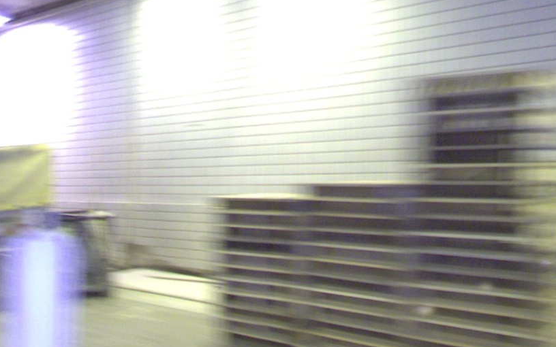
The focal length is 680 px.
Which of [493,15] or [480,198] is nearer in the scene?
[480,198]

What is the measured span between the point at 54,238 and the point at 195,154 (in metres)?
2.13

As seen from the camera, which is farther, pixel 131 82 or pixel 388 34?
pixel 131 82

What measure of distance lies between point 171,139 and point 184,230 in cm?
132

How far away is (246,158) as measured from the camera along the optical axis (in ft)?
29.2

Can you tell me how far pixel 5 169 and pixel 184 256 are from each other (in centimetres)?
265

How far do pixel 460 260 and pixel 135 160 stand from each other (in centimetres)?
673

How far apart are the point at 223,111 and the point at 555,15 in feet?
15.0

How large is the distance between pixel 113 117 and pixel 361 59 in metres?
4.92

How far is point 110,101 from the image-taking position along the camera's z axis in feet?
36.4

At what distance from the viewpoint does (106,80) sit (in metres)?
11.2

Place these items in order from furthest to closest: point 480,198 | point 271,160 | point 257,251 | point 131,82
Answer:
point 131,82
point 271,160
point 257,251
point 480,198

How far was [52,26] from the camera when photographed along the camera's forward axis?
1234cm

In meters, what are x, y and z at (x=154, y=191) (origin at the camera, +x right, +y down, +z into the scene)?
(-1.82, 0.26, 10.28)

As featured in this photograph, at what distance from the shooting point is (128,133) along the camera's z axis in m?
10.7

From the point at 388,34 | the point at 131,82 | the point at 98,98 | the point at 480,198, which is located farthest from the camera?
the point at 98,98

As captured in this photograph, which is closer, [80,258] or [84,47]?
[80,258]

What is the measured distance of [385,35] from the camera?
7.36 meters

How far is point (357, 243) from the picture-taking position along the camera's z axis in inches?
211

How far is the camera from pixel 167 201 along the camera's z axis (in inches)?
395

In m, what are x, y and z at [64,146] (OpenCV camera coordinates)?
(-3.63, -0.45, 11.99)

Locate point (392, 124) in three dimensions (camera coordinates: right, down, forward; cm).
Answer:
(125, -52, 731)

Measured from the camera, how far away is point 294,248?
5.37 m
